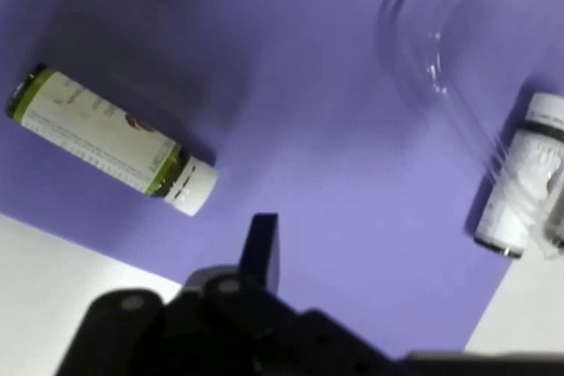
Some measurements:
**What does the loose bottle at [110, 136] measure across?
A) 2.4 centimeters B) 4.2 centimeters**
A

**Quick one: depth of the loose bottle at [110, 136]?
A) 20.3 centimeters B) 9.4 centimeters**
A

